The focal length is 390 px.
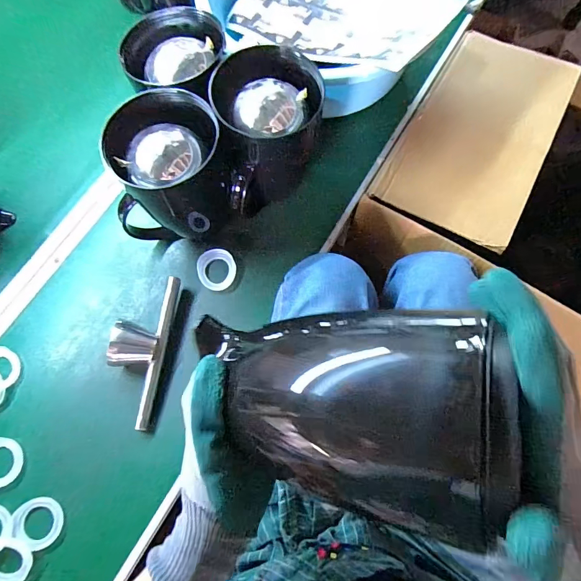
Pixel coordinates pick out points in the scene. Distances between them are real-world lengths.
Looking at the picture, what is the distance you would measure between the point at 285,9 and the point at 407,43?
0.755 feet

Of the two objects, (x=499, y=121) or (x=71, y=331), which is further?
(x=499, y=121)

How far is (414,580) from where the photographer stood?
0.358 m

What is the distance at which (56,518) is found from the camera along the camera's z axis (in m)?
0.482

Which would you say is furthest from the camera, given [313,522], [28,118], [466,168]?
[28,118]

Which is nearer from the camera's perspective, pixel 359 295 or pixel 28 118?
pixel 359 295

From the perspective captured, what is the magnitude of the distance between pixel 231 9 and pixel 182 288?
465 millimetres

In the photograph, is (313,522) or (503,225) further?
(503,225)

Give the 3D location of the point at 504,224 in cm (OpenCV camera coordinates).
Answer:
(30.3, -9.4, 56.0)

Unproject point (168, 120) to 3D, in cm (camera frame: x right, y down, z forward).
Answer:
(-14.3, -19.9, 46.2)

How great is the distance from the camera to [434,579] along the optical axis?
37.0cm

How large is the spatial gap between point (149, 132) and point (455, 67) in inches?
21.27

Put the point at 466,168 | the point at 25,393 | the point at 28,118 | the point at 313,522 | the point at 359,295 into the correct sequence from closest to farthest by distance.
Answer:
1. the point at 313,522
2. the point at 359,295
3. the point at 25,393
4. the point at 466,168
5. the point at 28,118

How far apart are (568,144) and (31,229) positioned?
0.996 metres

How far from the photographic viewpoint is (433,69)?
690 mm

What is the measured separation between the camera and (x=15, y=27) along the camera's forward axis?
83.5 centimetres

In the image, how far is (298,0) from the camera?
0.637 metres

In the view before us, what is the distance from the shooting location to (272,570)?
36.5cm

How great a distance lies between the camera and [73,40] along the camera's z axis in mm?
921

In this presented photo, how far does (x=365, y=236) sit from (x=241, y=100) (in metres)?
0.264

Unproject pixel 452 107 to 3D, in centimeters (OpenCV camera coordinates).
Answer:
(26.7, -30.2, 65.1)

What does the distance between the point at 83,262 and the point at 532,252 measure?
32.09 inches

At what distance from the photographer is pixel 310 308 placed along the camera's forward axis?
1.547ft
